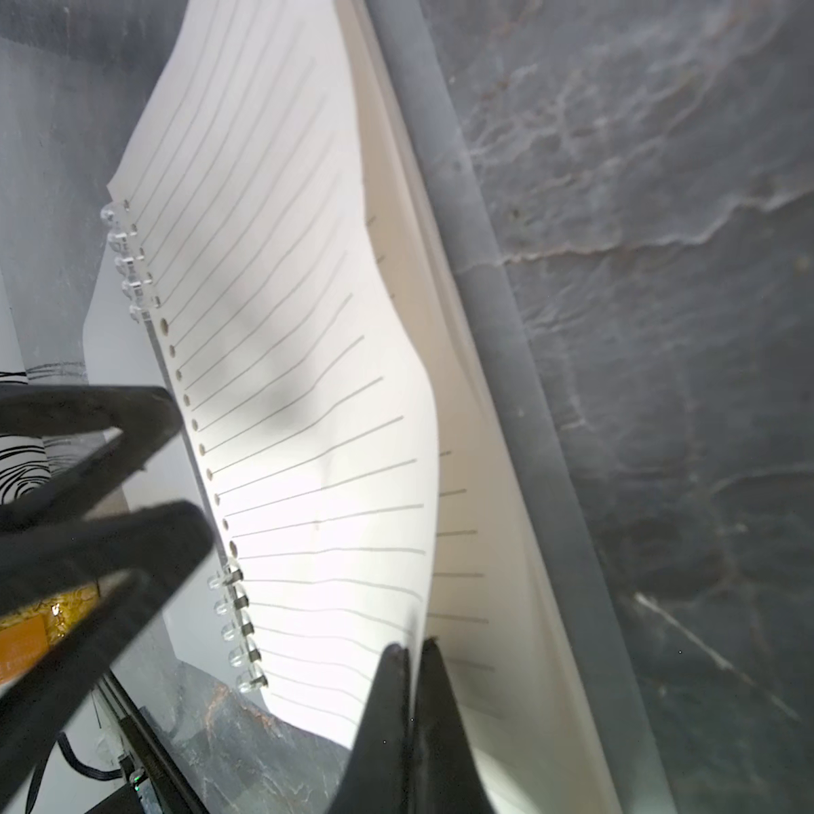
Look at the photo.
- If I want the fingers aimed exactly at the notebook at [281, 261], how do I shift them without going forward, in inches? Just the number. Count right and down as positive.
= [-1.3, -2.6]
- How far do I need to slide sideways to line up with the lined page at [304, 394], in inches? Just the number. Positive means right.
= -1.1
- Up or down in my own frame, to aim at the lined page at [304, 394]?
= up
